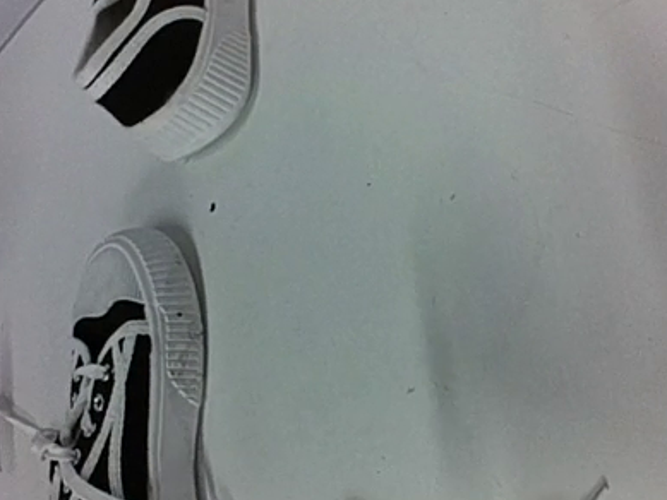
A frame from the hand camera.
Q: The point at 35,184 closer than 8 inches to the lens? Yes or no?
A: no
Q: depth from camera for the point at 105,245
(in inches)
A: 12 inches
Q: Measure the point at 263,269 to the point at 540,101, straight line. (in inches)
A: 6 inches
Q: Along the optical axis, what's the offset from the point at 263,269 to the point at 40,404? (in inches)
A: 5 inches
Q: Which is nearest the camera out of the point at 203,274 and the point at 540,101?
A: the point at 540,101
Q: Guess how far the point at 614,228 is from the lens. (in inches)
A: 7 inches
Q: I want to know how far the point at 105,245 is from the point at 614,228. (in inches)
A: 10 inches
